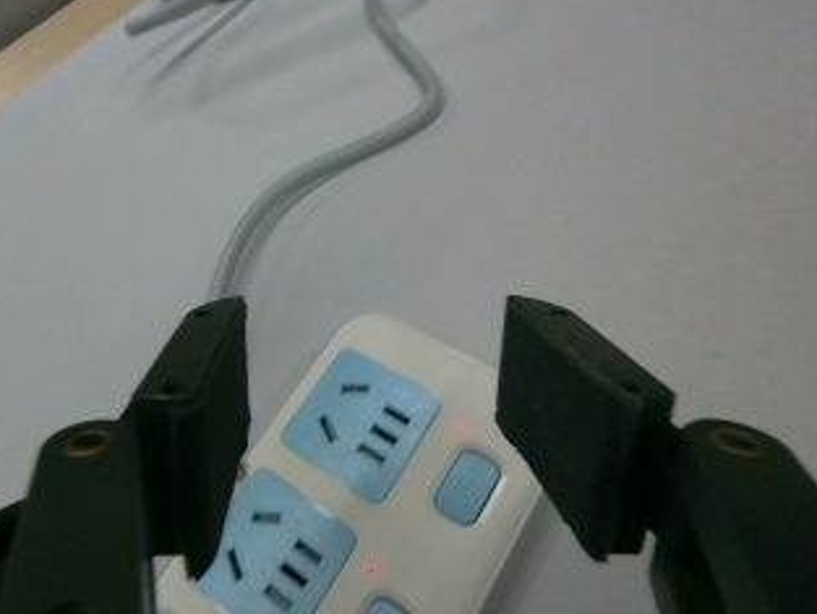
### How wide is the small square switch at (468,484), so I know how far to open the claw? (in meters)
about 0.011 m

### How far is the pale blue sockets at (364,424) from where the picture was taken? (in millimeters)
about 157 mm

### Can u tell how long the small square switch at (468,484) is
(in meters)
about 0.018 m

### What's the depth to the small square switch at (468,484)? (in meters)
about 0.146 m

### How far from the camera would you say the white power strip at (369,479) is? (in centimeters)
about 15.0 cm

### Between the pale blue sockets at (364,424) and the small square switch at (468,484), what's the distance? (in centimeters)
about 3.1 cm

